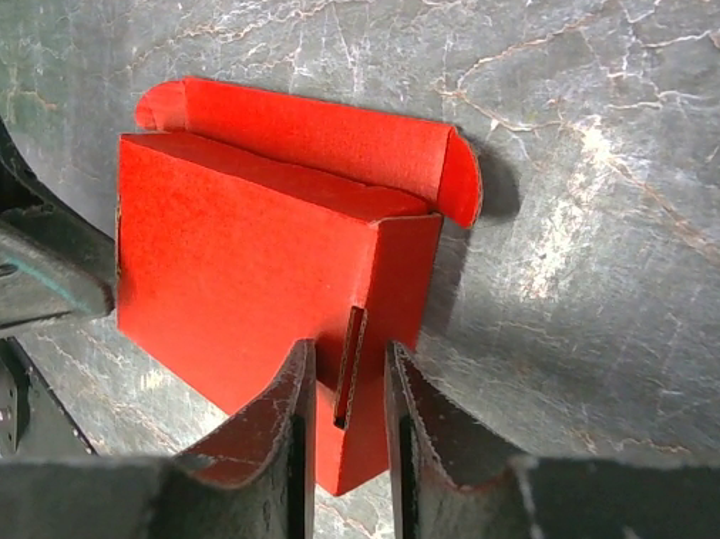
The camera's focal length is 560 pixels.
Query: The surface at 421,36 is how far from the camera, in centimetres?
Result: 14.8 cm.
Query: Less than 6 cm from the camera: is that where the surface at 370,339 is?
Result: No.
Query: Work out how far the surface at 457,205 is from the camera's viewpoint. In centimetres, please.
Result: 14.3 cm.
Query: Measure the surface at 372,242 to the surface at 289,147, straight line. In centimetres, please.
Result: 6.5 cm.
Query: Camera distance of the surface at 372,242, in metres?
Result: 0.131 m.
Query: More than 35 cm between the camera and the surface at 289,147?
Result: No.
